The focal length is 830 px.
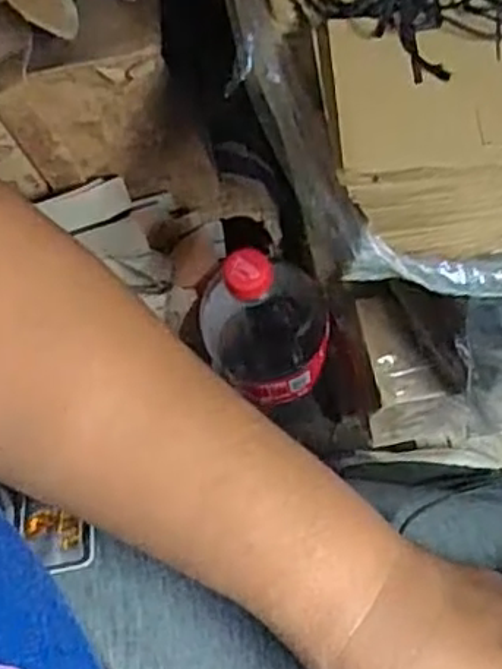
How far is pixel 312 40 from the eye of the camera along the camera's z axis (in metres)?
0.393

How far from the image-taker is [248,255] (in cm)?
51.2

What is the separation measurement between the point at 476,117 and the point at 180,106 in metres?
0.291

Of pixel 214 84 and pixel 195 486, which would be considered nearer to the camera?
pixel 195 486

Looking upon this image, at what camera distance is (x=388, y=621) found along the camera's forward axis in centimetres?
24.4

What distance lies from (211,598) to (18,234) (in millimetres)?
146

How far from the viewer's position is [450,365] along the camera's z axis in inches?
21.67

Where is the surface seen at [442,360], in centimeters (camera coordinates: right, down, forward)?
(12.8, 1.8, 54.7)

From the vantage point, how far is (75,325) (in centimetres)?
25.6

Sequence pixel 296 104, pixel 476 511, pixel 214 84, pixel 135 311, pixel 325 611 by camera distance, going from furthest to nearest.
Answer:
pixel 214 84 > pixel 296 104 > pixel 476 511 > pixel 135 311 > pixel 325 611

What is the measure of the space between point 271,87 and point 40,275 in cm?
19.4

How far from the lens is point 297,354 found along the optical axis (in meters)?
0.611

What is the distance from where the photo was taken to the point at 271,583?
247 millimetres

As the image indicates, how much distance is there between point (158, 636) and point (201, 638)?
0.051 ft

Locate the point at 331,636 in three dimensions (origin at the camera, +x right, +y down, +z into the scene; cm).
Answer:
(2.4, 9.0, 24.4)

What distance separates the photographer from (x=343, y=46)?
0.381 meters

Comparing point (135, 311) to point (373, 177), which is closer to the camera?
point (135, 311)

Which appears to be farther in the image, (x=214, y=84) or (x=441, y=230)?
(x=214, y=84)

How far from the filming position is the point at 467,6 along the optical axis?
0.379m

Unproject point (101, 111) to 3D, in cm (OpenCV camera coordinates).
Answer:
(-9.3, -13.8, 52.7)

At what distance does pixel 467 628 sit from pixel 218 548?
79 mm

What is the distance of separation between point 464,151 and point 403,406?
0.263 metres

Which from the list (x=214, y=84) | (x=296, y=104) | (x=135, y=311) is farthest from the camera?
(x=214, y=84)
